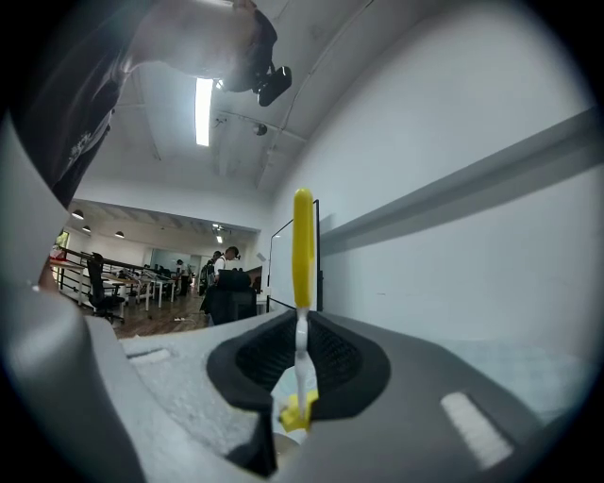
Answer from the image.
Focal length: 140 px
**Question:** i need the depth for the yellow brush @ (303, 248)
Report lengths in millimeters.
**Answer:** 99 millimeters.

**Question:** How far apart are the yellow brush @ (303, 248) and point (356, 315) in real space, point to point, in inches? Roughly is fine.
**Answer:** 46 inches.

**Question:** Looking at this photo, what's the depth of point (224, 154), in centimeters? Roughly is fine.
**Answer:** 241 centimeters.

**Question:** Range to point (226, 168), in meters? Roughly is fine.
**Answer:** 2.79 meters.

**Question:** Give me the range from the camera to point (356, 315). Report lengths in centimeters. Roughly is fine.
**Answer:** 101 centimeters.

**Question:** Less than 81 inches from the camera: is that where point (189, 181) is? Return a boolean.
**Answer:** False

